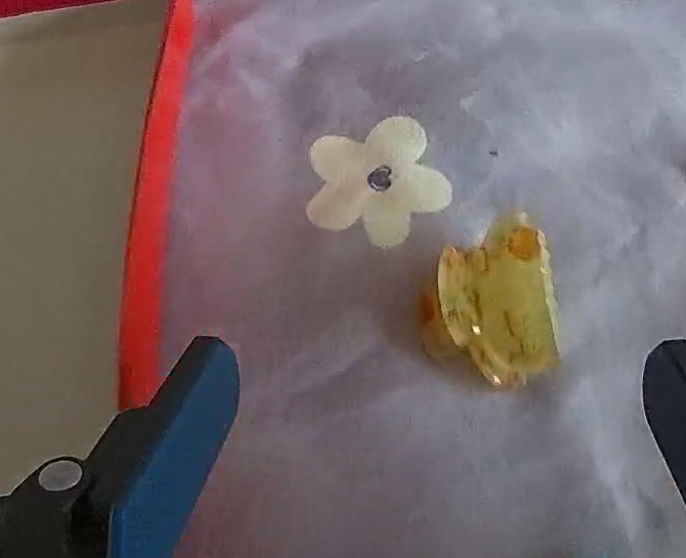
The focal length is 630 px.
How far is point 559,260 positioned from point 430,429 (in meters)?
0.062

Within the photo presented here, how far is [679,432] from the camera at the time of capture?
9.0 centimetres

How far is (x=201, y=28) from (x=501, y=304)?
0.140 meters

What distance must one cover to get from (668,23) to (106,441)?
0.235 metres

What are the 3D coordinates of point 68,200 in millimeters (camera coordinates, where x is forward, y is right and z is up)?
(182, -86, 21)

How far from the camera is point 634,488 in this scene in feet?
0.497

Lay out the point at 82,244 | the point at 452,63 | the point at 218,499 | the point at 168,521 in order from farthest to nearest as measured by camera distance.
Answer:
the point at 452,63 → the point at 82,244 → the point at 218,499 → the point at 168,521

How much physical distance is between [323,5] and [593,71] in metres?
0.098

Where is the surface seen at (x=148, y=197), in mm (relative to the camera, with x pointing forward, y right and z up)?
(156, -50, 20)

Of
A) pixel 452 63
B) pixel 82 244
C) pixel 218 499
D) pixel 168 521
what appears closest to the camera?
pixel 168 521

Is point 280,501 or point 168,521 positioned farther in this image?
point 280,501

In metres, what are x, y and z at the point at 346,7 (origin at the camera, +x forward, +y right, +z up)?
(0.206, -0.001, 0.094)

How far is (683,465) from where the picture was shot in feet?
0.285

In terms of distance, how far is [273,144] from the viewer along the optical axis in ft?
0.629

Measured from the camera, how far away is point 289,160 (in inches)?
7.46

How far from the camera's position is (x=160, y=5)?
0.652ft

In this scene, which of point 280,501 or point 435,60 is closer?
point 280,501

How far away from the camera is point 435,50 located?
0.200 metres

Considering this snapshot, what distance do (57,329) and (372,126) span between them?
0.113 meters

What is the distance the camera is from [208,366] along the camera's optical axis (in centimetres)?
10.5

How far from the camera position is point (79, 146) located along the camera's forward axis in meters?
0.188

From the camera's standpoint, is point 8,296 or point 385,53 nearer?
point 8,296

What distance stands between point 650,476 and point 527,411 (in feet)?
0.132
